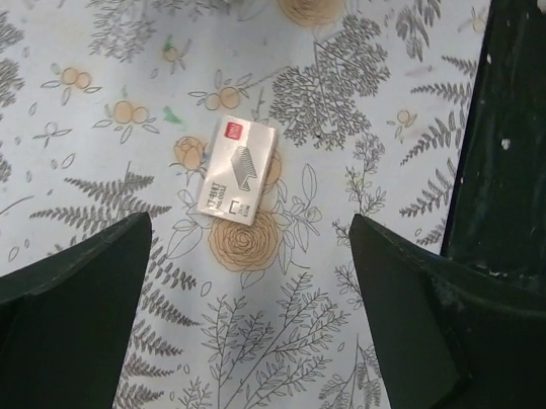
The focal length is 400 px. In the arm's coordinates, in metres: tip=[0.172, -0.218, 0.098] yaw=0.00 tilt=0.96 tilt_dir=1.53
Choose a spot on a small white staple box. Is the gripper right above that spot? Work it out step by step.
Small white staple box: pixel (243, 143)
Where the gripper would land: (246, 219)
Offset right in the picture: about -0.002 m
Offset up in the picture: about 0.041 m
Picture right, in the arm's axes = (cos(yaw), sin(yaw)) = (cos(0.00), sin(0.00)) = (1.000, 0.000)
Picture up, in the arm's axes = (-sin(yaw), cos(yaw)) = (0.000, 1.000)
Move = offset right * picture right + offset up * picture up = -0.002 * (1.000, 0.000) + 0.041 * (0.000, 1.000) = (-0.002, 0.041) m
Target = tip + move = (0.172, -0.218) + (-0.002, 0.041) = (0.170, -0.177) m
Distance to move = sqrt((-0.002)^2 + 0.041^2) = 0.041 m
Lined up (within 0.02 m)? 0.041 >= 0.02, so no
